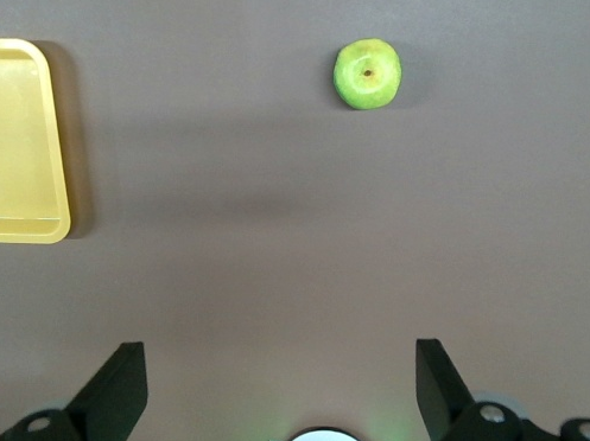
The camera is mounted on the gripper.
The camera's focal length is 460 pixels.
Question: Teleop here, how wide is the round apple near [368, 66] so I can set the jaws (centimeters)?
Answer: Looks like 7.1 centimeters.

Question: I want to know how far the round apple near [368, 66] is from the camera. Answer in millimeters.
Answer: Close to 488 millimeters.

